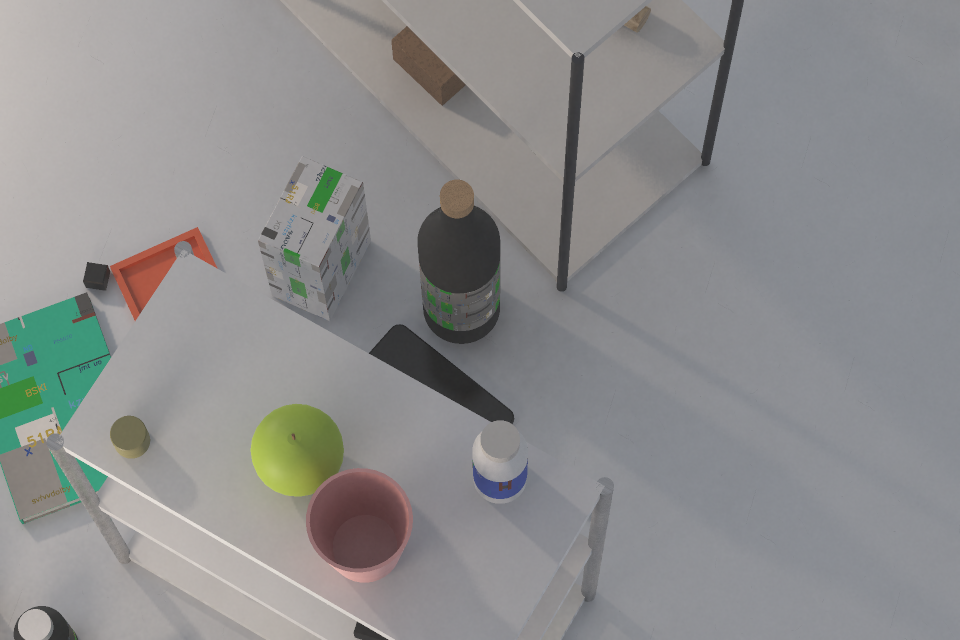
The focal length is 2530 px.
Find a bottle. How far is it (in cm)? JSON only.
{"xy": [500, 462], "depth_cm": 192.4}
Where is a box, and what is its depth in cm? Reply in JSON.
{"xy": [315, 238], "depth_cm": 234.8}
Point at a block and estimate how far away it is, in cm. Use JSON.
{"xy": [96, 276], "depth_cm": 248.4}
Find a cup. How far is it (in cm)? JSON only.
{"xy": [360, 523], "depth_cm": 200.8}
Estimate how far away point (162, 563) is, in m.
2.395
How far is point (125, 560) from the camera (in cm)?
240.0
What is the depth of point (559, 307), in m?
2.492
